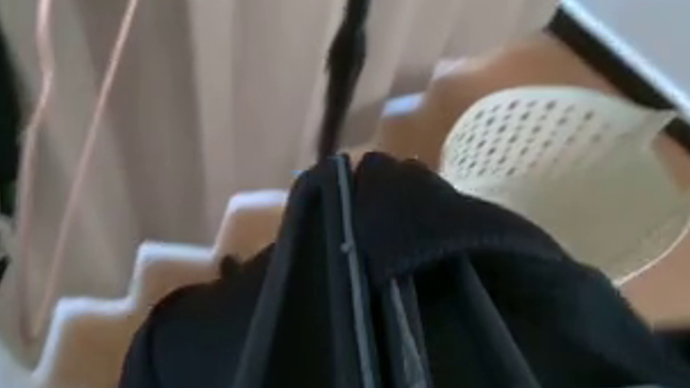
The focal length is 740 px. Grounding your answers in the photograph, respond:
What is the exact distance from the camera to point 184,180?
116.0 cm

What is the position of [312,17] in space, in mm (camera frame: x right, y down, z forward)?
(-48, -244, 1030)

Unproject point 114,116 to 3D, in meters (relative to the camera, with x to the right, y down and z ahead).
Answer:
(-0.314, -0.104, 0.992)

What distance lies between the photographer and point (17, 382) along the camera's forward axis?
1.232m

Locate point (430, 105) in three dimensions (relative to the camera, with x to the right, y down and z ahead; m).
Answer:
(0.182, -0.193, 1.653)

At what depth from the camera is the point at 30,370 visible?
1.240m

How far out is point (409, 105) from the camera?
5.323 ft

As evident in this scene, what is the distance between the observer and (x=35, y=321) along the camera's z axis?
1197 millimetres

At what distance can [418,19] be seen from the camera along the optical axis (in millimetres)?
1283

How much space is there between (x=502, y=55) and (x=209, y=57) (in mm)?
960

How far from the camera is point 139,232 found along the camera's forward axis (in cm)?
129.2

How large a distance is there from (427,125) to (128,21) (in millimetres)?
898

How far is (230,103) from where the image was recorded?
1.116 metres

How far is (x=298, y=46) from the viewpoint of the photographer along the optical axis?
1076 millimetres
